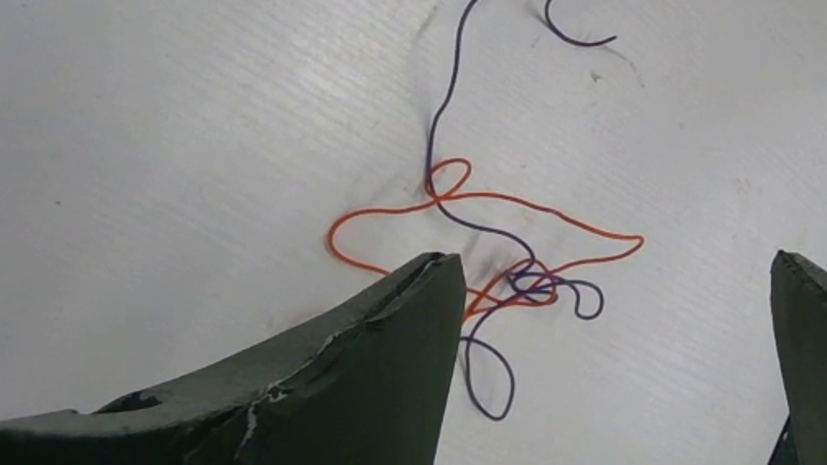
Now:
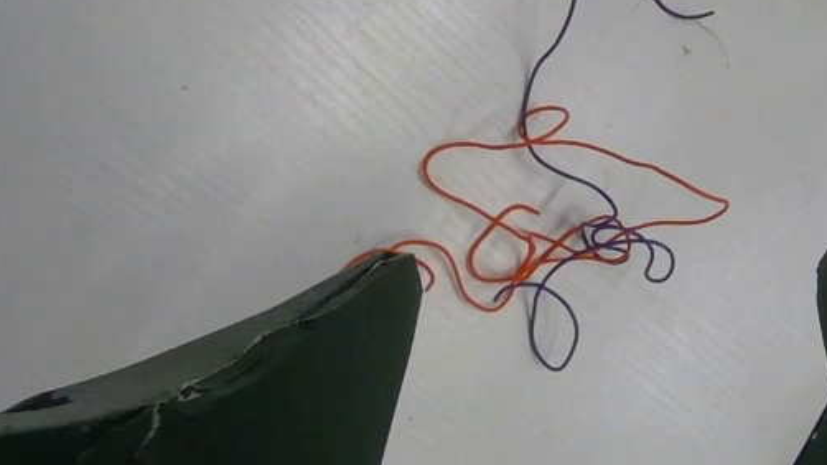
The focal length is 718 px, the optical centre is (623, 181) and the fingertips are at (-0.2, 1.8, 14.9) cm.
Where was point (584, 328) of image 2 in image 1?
[521, 373]
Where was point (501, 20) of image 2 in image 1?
[392, 79]
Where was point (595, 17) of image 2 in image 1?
[492, 59]
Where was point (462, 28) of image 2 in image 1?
[350, 94]
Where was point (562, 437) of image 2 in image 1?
out of view
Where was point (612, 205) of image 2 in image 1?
[529, 251]
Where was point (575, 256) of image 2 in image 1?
[502, 304]
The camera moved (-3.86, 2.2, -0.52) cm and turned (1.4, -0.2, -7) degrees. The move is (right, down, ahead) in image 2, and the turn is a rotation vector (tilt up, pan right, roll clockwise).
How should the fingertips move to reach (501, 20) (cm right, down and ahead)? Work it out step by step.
In image 1: (392, 79)
Lens distortion: small
Without the rotation = (392, 79) rotated by (-1.4, 0.2, 7) degrees = (409, 70)
Parallax in x = 409 − 501 = -92 px
Pixels from centre = 409 − 623 = -214 px
Depth = (focal length × move right − pixels from centre × move ahead) ÷ parallax = (718 × (-3.86) − (-214) × (-0.52)) ÷ (-92) = (-2771.48 − 111.28) ÷ (-92) = -2882.76 ÷ (-92) = 31.3 cm
Right of the camera = (x − centre x) × depth ÷ focal length = (501 − 623) × 31.3 ÷ 718 = -5.3 cm
Down from the camera = (y − centre y) × depth ÷ focal length = (20 − 181) × 31.3 ÷ 718 = -7.0 cm
Offset = (right, down, depth) − fingertips = (-5.3, -7.0, 31.3) − (-0.2, 1.8, 14.9) = (-5.1, -8.8, 16.4) cm
If I closed now, would that point be between the fingertips? no
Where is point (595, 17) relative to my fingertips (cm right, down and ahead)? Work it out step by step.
In image 1: (492, 59)
Lens distortion: small
Without the rotation = (492, 59) rotated by (-1.4, 0.2, 7) degrees = (510, 62)
Parallax in x = 510 − 595 = -85 px
Pixels from centre = 510 − 623 = -113 px
Depth = (focal length × move right − pixels from centre × move ahead) ÷ parallax = (718 × (-3.86) − (-113) × (-0.52)) ÷ (-85) = (-2771.48 − 58.76) ÷ (-85) = -2830.24 ÷ (-85) = 33.3 cm
Right of the camera = (x − centre x) × depth ÷ focal length = (595 − 623) × 33.3 ÷ 718 = -1.3 cm
Down from the camera = (y − centre y) × depth ÷ focal length = (17 − 181) × 33.3 ÷ 718 = -7.6 cm
Offset = (right, down, depth) − fingertips = (-1.3, -7.6, 33.3) − (-0.2, 1.8, 14.9) = (-1.1, -9.4, 18.4) cm
If I closed now, would that point be between the fingertips? no
